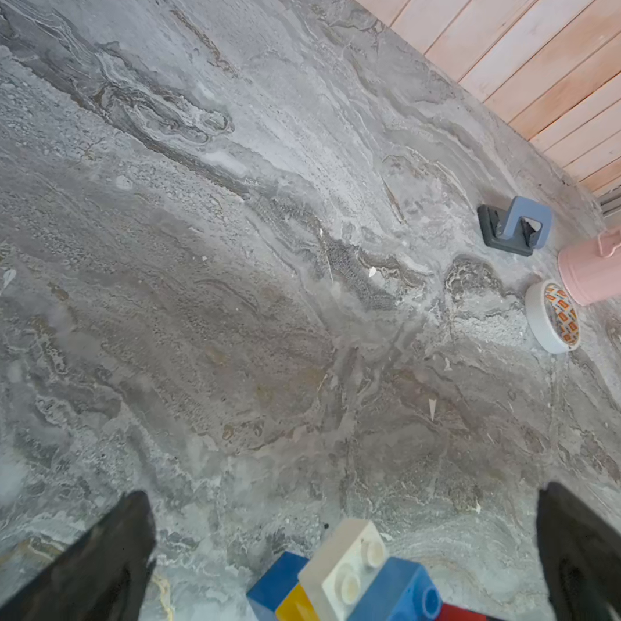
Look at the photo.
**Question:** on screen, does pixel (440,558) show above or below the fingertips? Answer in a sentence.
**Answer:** Pixel (440,558) appears below the fingertips in the picture.

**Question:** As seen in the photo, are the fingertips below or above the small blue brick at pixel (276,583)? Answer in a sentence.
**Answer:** The fingertips appear above the small blue brick at pixel (276,583) in the photo.

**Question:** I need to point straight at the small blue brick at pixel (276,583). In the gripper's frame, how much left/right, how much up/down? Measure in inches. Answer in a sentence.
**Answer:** The sideways and vertical offset from the gripper's axis to the small blue brick at pixel (276,583) is 1.6 in left and 6.4 in down.

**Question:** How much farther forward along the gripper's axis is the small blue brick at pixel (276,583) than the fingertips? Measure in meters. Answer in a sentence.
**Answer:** To be level with the small blue brick at pixel (276,583), the gripper must still advance 0.067 m.

